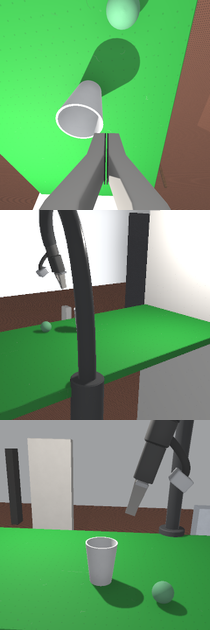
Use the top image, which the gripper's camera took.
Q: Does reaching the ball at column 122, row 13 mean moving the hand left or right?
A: Right
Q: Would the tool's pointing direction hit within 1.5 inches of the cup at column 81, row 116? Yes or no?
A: No
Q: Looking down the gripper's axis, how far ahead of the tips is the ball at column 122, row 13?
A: 10.4 centimeters
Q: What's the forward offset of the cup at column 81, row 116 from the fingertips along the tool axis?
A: 14.6 centimeters
